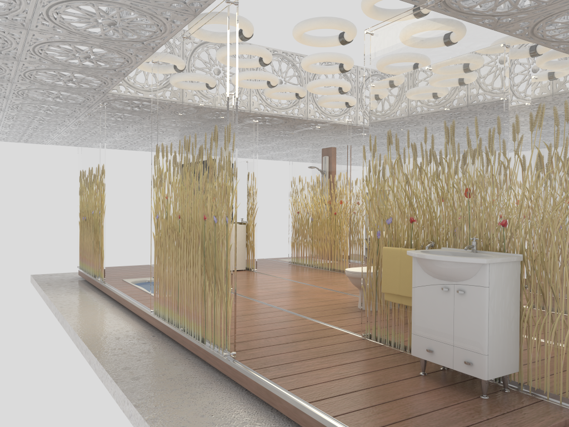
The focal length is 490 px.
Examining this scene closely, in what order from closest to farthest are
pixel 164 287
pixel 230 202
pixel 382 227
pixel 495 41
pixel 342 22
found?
pixel 495 41
pixel 230 202
pixel 382 227
pixel 164 287
pixel 342 22

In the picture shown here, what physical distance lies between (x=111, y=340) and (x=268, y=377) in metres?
2.11

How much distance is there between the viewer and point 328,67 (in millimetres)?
6911

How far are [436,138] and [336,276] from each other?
4797 millimetres

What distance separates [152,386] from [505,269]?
247cm

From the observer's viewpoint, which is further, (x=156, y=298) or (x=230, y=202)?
(x=156, y=298)

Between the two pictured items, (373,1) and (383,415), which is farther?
(373,1)

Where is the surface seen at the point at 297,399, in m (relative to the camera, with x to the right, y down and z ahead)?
(0.08, 1.08, 2.85)

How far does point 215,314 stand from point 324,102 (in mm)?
5939

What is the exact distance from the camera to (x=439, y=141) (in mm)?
3482

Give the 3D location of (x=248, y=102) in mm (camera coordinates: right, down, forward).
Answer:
(-646, -1976, 8740)

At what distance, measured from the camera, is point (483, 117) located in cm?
318

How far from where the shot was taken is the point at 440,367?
340 cm

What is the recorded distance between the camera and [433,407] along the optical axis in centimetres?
273

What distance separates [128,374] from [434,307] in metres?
2.30

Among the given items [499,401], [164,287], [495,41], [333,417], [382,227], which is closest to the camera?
[333,417]

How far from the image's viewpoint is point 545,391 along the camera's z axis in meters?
2.83

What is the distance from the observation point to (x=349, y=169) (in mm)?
8316

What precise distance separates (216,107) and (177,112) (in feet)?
2.81

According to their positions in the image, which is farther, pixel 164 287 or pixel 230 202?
pixel 164 287

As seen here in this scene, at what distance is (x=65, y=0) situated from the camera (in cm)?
406

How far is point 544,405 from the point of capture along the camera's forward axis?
9.14 feet

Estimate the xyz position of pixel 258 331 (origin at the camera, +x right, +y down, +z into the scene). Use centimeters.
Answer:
(-23, 105, 438)
